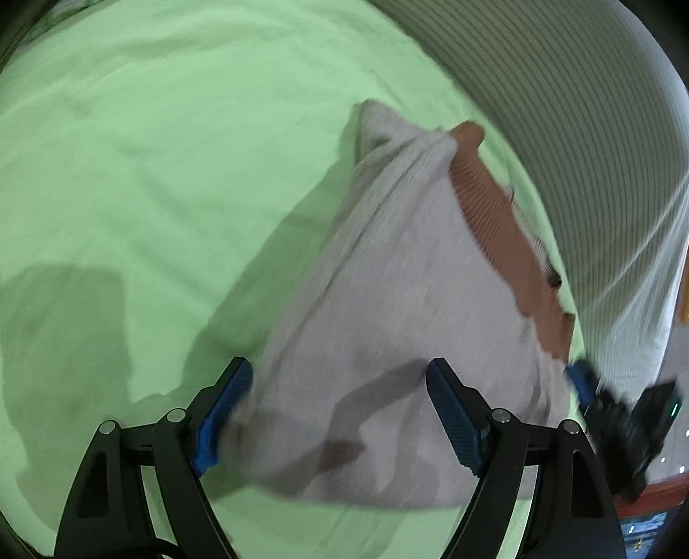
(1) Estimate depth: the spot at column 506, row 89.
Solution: 209 millimeters
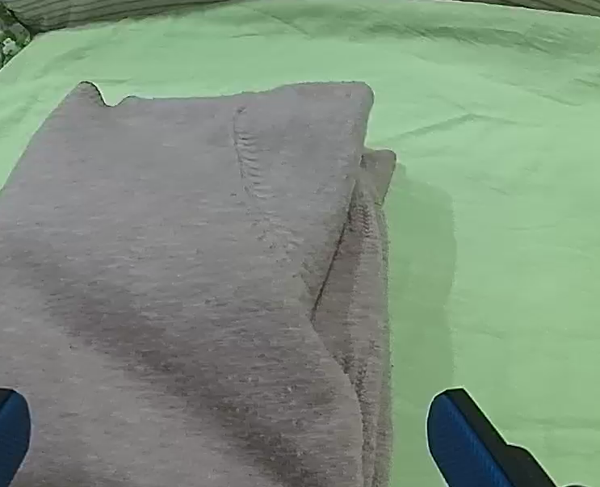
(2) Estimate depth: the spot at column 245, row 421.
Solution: 160 millimeters
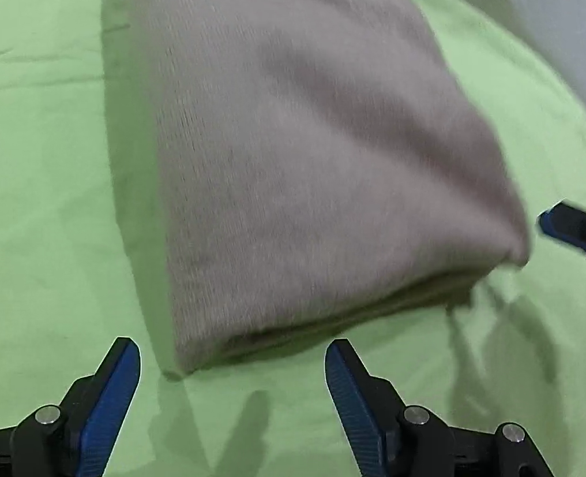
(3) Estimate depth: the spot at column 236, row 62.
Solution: 151 millimeters
